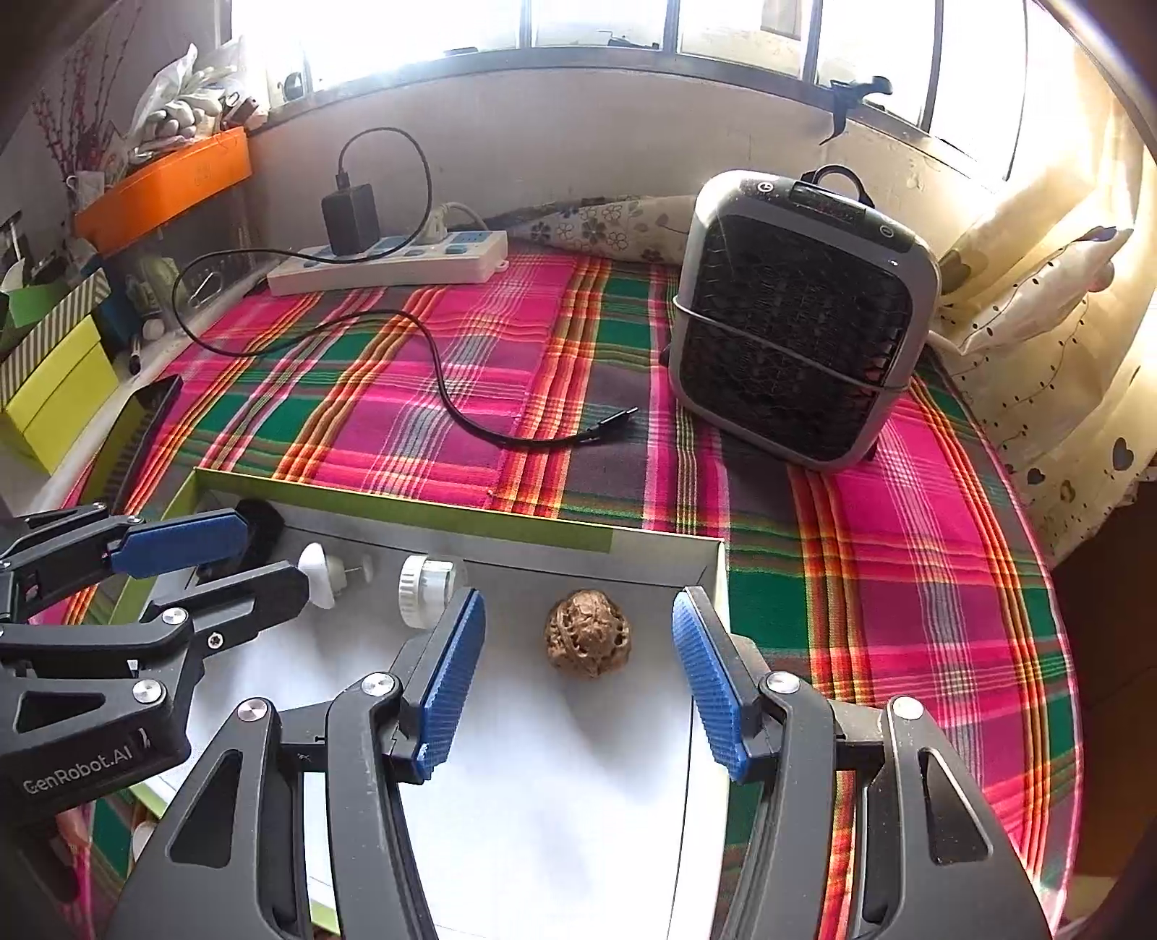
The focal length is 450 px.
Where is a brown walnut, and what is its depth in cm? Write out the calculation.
Pixel: (586, 634)
Edges: (544, 637), (630, 631)
Apparent size = √((630 − 544)² + (637 − 631)²) = 86 px
True size ≈ 2.7 cm
Distance = focal length × true size ÷ apparent size = 450 × 2.7 ÷ 86 = 14.1 cm
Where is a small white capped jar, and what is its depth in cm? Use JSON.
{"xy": [426, 588], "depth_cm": 13.9}
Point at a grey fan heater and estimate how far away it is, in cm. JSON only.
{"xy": [795, 317], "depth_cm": 16.2}
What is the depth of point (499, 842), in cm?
10.6
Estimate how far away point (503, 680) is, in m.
0.143
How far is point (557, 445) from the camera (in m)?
0.216
